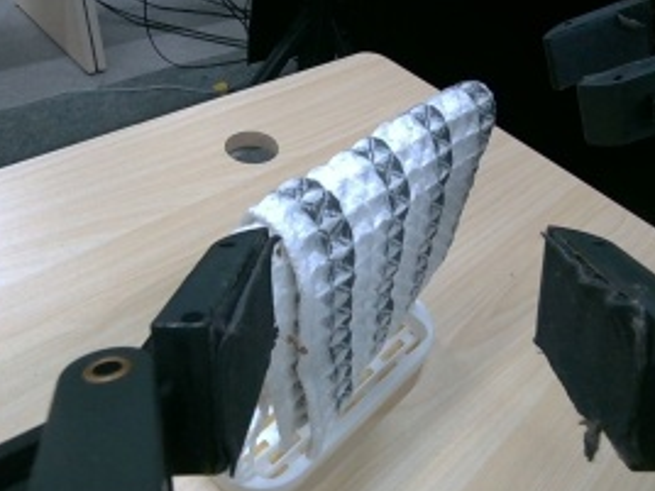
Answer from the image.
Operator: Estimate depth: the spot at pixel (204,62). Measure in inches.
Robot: 69.5
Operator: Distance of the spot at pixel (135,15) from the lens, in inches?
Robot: 75.7
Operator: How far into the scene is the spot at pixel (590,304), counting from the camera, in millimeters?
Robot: 79
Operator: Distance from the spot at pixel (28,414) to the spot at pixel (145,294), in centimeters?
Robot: 9.8
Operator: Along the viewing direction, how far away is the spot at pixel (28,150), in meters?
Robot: 1.387
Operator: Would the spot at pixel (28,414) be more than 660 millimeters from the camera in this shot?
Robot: No
